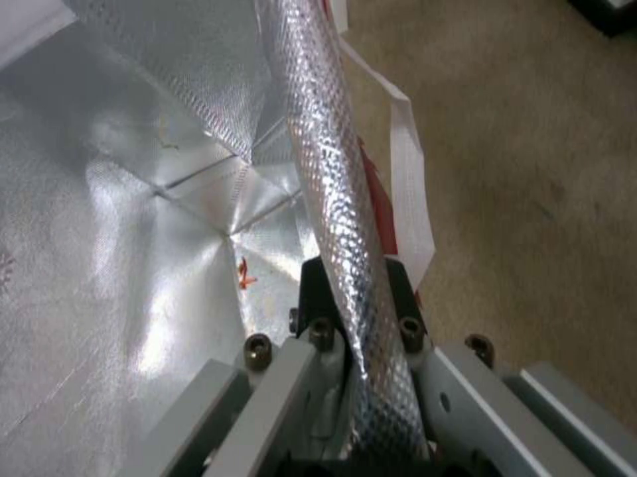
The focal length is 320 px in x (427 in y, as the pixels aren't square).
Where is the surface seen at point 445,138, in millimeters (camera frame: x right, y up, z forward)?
(317, 195, 802)

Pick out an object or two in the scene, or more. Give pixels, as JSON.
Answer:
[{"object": "foil-lined wall", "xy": [338, 218]}, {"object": "white handle strip", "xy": [408, 172]}]

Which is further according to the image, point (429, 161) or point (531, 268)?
point (429, 161)

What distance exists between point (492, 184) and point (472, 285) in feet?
0.66

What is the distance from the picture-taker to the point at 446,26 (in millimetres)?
963

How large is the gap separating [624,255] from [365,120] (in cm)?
59.8

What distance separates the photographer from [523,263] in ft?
2.08

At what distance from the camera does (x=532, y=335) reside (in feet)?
1.90

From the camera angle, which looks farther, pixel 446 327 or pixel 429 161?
pixel 429 161

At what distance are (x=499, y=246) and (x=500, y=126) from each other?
26.1 cm

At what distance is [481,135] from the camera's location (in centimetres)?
78.1

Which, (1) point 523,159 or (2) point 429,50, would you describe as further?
(2) point 429,50

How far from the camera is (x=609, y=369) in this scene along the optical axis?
1.740 ft

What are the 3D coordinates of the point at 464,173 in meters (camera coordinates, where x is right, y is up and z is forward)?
(0.340, 0.121, 0.750)

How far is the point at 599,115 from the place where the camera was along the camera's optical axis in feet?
2.39

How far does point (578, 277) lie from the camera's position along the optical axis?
0.60 metres

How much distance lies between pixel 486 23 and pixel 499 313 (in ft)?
2.24

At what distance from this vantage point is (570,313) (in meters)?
0.58
